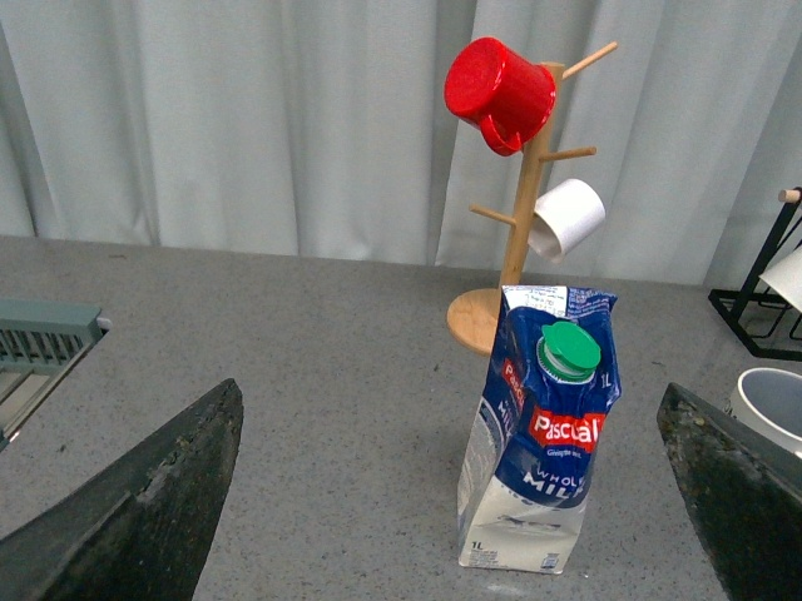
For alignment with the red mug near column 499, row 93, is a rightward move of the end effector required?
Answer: Yes.
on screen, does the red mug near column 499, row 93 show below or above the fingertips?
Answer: Above.
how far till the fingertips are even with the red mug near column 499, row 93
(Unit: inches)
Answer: 13.6 inches.
